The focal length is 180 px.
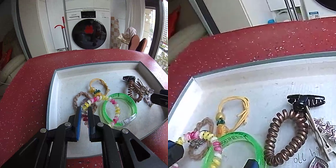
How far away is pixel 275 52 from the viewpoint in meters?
0.322

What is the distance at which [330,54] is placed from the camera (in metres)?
0.204

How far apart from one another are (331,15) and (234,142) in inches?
46.00

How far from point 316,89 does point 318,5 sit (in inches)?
42.81

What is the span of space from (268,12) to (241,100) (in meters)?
1.202

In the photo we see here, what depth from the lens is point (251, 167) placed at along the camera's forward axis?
4.10 inches

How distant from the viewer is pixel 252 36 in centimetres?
41.9

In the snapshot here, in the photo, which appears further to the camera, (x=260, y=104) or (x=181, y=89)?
(x=181, y=89)

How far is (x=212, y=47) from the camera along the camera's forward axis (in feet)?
1.588

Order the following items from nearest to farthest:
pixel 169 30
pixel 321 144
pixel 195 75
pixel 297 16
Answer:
pixel 321 144 → pixel 195 75 → pixel 297 16 → pixel 169 30

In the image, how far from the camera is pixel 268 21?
131.0 cm

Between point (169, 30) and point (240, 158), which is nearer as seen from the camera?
point (240, 158)

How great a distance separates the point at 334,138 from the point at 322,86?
79 mm

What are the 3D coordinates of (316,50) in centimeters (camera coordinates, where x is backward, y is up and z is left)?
(-27.7, 5.6, -10.1)

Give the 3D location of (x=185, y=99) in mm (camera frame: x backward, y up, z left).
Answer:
(-302, -22, 118)

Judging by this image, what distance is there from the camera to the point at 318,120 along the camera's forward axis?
17.5 centimetres

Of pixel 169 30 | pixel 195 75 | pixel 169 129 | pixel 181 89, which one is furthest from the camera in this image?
pixel 169 30

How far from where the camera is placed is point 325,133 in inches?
6.21

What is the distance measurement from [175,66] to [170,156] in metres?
0.411

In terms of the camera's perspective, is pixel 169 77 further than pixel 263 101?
Yes

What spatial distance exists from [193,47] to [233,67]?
1.175 feet

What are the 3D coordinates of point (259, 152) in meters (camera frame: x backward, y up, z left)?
(-0.171, -0.067, -0.005)

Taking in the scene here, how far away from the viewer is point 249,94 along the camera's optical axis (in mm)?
261
